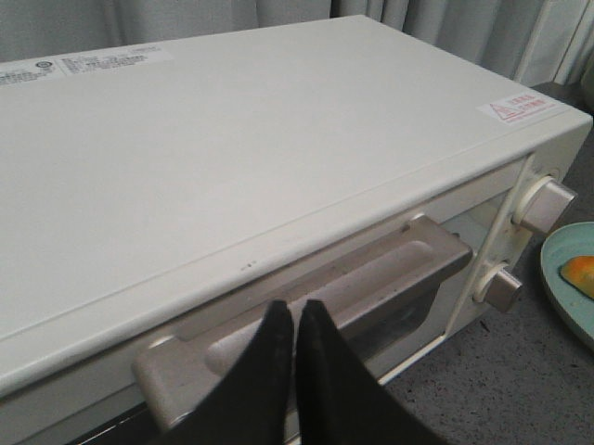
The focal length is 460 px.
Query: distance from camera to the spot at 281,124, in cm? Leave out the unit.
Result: 22.2
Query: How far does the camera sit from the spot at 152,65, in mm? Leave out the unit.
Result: 263
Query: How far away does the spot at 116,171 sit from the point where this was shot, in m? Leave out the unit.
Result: 0.180
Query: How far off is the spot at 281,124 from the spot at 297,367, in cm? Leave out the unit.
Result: 14.6
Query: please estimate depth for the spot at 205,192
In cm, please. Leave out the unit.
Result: 17.5
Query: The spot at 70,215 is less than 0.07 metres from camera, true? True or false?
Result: false
